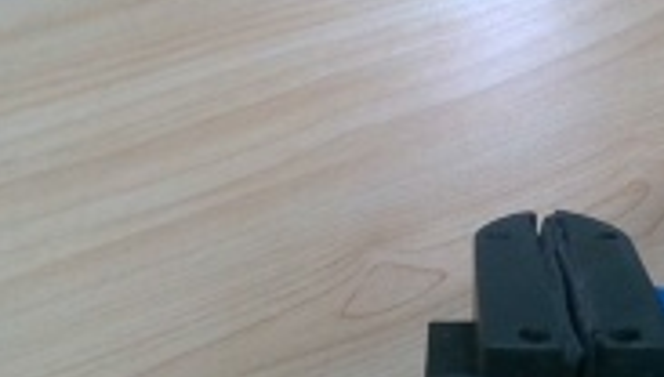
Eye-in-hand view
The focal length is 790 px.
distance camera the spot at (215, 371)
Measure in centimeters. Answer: 20.7
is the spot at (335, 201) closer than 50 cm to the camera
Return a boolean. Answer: true
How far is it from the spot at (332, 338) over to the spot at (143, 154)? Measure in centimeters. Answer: 9.2
